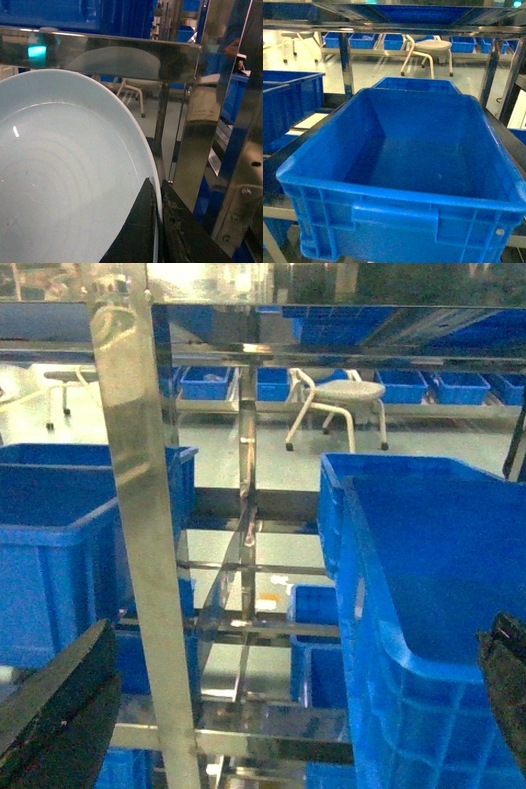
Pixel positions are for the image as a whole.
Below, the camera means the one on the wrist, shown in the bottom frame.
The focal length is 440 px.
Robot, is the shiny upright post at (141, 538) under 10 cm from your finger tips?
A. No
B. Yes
A
